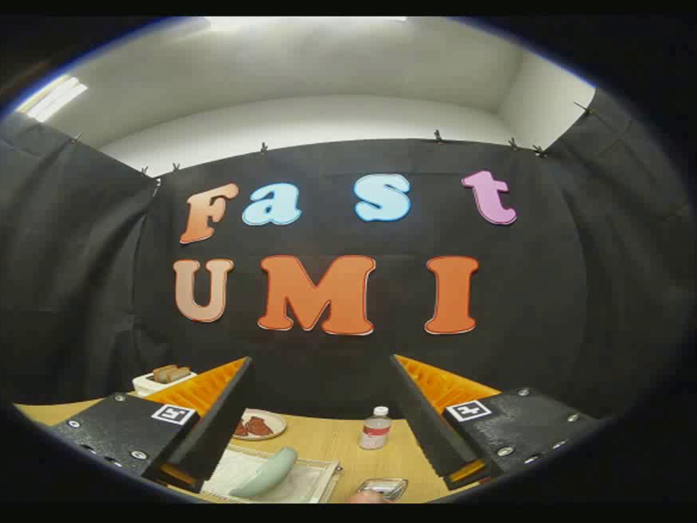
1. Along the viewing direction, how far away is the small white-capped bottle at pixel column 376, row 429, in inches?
I'd say 19.9in.
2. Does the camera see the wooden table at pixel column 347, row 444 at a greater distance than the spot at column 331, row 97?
no
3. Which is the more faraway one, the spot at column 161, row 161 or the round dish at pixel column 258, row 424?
The farther one is the spot at column 161, row 161.
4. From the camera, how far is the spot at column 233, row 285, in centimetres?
Close to 78.8cm.
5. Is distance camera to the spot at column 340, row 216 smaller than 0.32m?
no
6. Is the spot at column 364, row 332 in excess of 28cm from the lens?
yes
